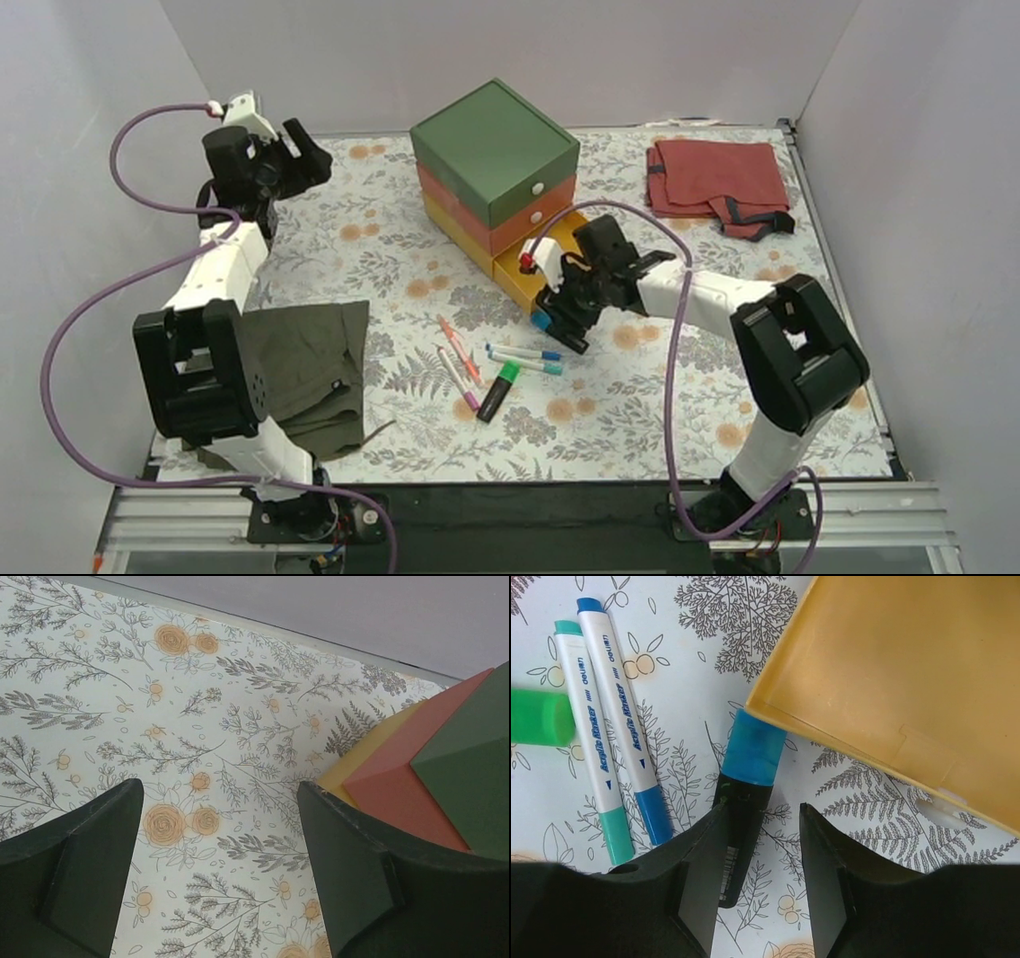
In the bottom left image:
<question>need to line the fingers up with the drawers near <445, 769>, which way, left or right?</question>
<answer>right</answer>
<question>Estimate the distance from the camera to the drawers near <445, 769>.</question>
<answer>228 millimetres</answer>
